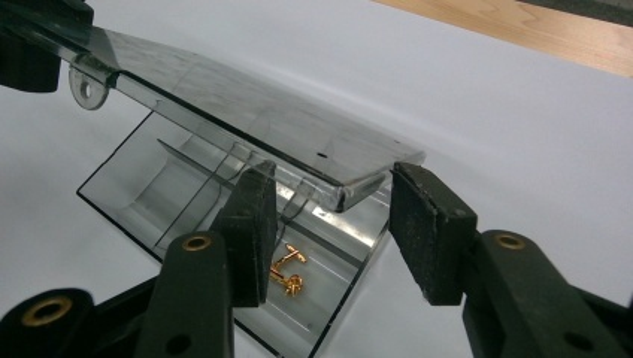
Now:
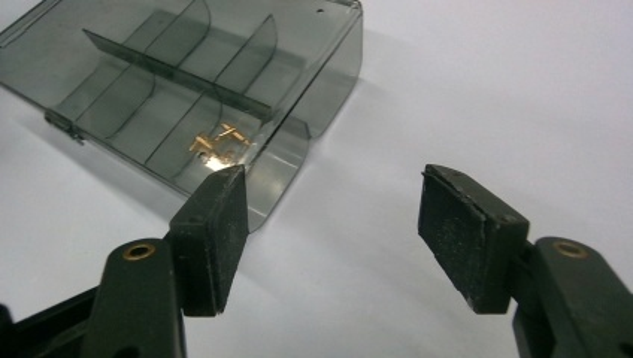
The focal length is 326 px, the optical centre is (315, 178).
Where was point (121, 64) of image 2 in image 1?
[188, 165]
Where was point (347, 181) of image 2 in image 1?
[398, 309]
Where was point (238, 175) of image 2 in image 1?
on the gripper
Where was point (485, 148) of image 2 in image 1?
hidden
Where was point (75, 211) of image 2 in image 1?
hidden
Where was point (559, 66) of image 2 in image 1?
[593, 205]
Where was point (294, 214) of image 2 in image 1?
[352, 338]
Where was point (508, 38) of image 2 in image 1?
[546, 168]
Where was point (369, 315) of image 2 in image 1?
out of view
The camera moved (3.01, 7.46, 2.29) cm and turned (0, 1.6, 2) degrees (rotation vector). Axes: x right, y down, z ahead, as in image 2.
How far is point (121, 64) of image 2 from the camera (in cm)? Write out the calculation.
Match in image 1: (188, 165)
Lens distortion: small
With the camera's turn undone = (188, 165) rotated by (0, -1.6, -2) degrees = (177, 170)
Shift in y = 170 - 64 = 106 px
Pixels from centre = 170 - 178 = -8 px
Depth = (focal length * move down - pixels from centre * move ahead) / shift = (326 * 7.46 - (-8) * 2.29) / 106 = (2431.96 - (-18.32)) / 106 = 2450.28 / 106 = 23.1 cm
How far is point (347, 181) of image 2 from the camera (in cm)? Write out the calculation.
Match in image 1: (398, 309)
Lens distortion: small
With the camera's turn undone = (398, 309) rotated by (0, -1.6, -2) degrees = (393, 305)
Shift in y = 305 - 181 = 124 px
Pixels from centre = 305 - 178 = 127 px
Depth = (focal length * move down - pixels from centre * move ahead) / shift = (326 * 7.46 - 127 * 2.29) / 124 = (2431.96 - 290.83) / 124 = 2141.13 / 124 = 17.3 cm
